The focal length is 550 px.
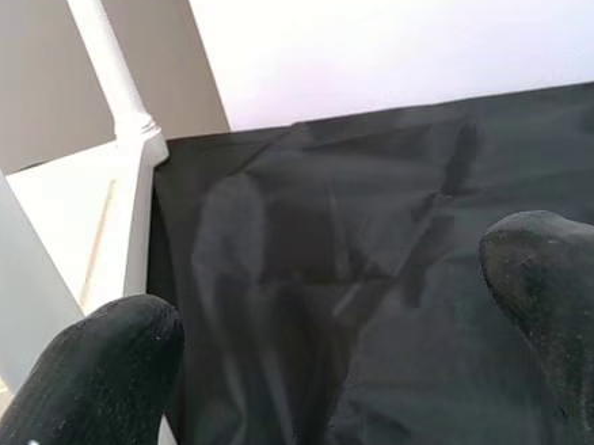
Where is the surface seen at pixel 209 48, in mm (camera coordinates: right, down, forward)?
(-102, -203, 642)

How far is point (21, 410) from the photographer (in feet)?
0.207

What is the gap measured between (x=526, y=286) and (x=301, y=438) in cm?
17.5

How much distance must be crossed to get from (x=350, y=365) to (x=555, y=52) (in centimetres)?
37.9

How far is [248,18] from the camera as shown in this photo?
0.607 m

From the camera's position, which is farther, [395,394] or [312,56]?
[312,56]

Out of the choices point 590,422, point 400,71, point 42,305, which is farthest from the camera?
point 400,71

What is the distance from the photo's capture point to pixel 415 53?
0.549 metres

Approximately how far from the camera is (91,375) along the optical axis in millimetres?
70

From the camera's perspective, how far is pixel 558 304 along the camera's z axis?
78 millimetres

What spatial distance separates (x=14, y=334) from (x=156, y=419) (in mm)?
115

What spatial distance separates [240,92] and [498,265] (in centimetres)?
58.4

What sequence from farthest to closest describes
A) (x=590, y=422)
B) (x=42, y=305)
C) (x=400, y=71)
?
(x=400, y=71), (x=42, y=305), (x=590, y=422)

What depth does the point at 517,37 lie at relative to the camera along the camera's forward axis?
506 mm

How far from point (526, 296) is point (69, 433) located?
0.225ft

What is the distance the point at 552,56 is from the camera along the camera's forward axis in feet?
1.633

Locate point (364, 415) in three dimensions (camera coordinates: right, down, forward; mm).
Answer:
(29, 83, 233)

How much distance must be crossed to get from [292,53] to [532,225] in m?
0.545

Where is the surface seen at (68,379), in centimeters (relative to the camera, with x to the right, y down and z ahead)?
(-2.9, 2.0, 6.8)

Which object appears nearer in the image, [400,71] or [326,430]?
[326,430]

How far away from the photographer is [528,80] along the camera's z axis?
512mm

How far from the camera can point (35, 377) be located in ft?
0.225

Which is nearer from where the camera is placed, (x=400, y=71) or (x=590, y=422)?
(x=590, y=422)
